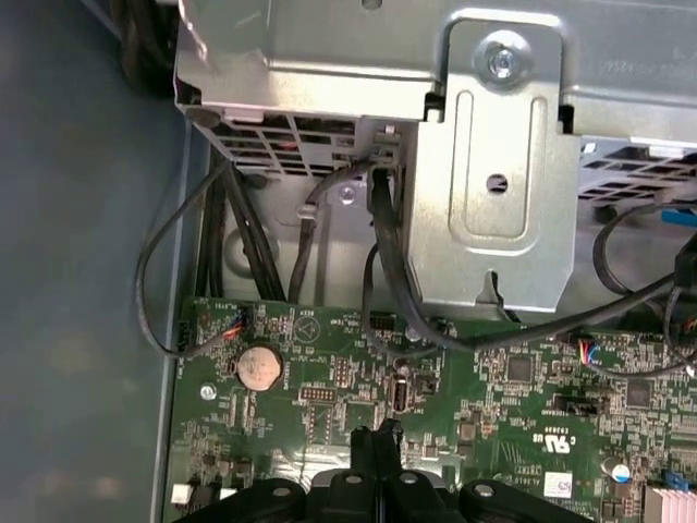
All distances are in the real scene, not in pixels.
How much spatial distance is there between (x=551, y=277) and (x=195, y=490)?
0.570ft

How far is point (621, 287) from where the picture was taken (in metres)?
0.192

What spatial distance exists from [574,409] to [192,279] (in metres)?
0.197

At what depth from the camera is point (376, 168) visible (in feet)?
0.485

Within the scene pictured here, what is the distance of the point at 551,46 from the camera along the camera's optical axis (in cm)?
12.7

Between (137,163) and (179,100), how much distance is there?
4.1 centimetres

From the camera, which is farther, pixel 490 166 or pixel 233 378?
pixel 233 378

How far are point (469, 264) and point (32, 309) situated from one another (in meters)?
0.119

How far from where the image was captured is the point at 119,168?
0.148m

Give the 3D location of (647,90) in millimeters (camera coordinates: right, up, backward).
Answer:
(89, 53, -127)

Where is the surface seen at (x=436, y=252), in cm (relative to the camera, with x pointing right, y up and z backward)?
(2.6, 0.4, -12.6)

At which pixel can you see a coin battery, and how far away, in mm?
(259, 365), 199 mm

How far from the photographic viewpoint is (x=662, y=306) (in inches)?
7.94

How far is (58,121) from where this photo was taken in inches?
4.56

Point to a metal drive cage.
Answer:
(489, 163)

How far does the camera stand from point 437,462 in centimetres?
20.4

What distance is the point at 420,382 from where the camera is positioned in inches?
8.06

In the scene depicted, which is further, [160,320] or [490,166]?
[160,320]

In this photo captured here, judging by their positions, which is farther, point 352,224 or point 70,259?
point 352,224
